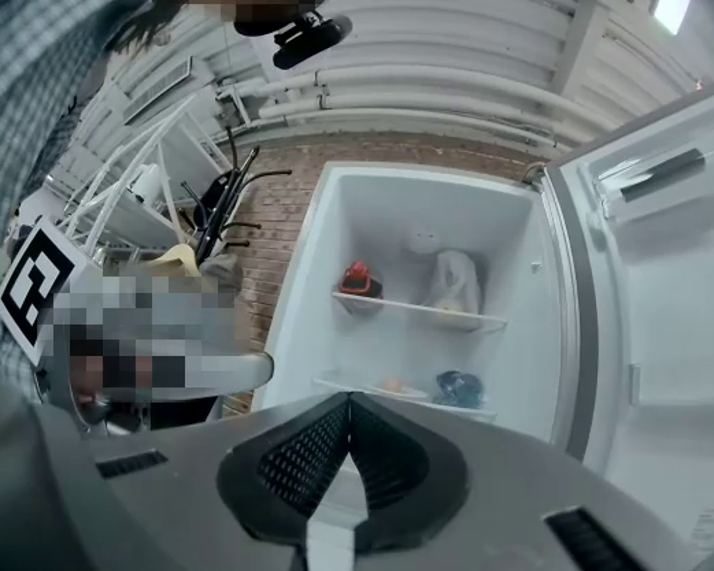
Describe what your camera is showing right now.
An open white fridge with a few items on its shelves stands on a brick-patterned floor beside a white corrugated wall, with white metal furniture to the left and gripper jaws in the foreground.
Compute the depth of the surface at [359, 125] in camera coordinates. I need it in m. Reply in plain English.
The range from the camera to the surface at [359, 125] is 1.231m.
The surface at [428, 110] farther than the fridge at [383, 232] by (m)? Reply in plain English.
Along the viewing axis, the surface at [428, 110] lies beyond the fridge at [383, 232] by 0.446m.
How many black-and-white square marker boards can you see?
Just one
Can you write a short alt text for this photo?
Wide-angle view past a dark gripper into an open, mostly empty fridge.
